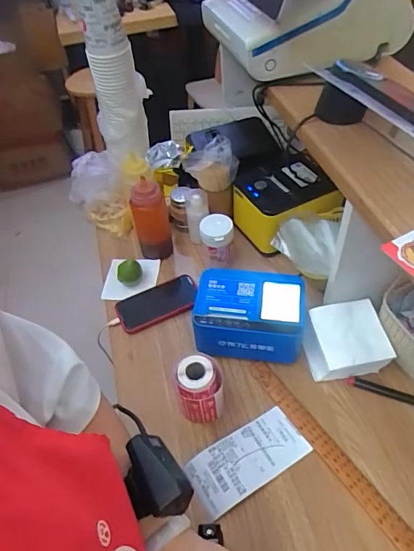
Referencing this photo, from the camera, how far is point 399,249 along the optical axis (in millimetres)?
444

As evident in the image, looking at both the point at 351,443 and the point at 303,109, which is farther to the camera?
the point at 303,109

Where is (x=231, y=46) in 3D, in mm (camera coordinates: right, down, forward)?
(48, -456, 831)

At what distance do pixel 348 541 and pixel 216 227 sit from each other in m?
0.61

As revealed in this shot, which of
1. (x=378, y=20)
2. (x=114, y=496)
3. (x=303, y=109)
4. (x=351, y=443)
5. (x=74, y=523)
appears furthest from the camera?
(x=303, y=109)

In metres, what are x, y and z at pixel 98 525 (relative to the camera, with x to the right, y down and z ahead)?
(-0.072, 0.166, 0.276)

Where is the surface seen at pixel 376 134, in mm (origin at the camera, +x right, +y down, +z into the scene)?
(259, -216, 639)

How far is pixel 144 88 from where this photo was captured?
39.14 inches

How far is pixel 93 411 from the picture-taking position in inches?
15.28

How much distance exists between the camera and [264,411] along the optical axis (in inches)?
24.95

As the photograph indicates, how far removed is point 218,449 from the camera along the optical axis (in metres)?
0.59

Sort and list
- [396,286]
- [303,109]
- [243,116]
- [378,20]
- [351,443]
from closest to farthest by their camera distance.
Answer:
1. [351,443]
2. [396,286]
3. [378,20]
4. [303,109]
5. [243,116]

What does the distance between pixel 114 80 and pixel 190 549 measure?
3.290 ft

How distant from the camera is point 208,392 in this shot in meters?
0.58

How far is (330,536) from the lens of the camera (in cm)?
52.3

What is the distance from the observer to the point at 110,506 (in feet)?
0.96

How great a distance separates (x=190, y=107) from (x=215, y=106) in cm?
10.9

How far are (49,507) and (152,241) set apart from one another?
79.5 centimetres

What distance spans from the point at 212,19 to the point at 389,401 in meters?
0.82

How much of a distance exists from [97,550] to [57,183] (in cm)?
236.6

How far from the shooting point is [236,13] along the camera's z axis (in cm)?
85.9

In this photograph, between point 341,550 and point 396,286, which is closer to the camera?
point 341,550
